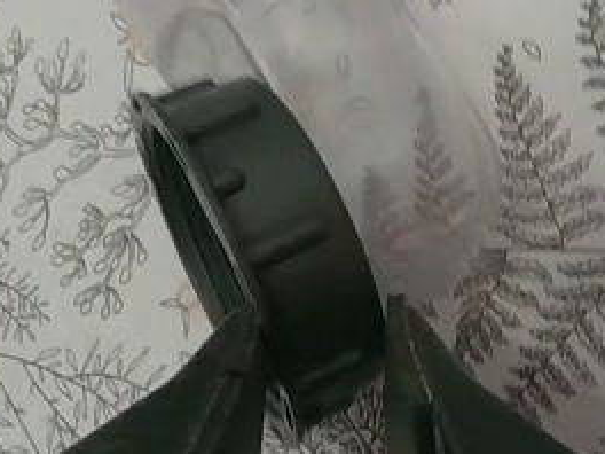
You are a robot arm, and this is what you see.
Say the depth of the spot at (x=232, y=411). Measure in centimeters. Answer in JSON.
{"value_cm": 10.1}

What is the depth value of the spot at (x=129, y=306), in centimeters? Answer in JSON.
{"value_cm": 22.3}

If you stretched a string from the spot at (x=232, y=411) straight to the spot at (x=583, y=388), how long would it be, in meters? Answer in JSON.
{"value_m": 0.085}

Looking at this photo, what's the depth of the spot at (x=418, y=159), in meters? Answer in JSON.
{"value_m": 0.171}

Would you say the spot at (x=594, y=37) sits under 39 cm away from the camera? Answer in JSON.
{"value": true}

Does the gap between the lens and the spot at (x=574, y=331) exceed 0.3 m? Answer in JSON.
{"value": false}

